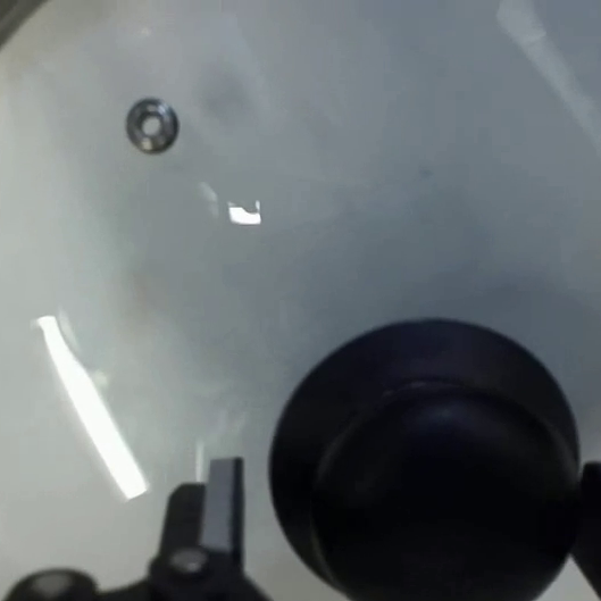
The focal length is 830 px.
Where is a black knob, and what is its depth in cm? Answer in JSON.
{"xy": [424, 450], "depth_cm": 15.7}
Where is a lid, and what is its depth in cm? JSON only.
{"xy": [197, 185], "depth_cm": 18.1}
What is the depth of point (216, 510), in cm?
14.1
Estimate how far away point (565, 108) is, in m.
0.177
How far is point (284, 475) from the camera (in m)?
0.177
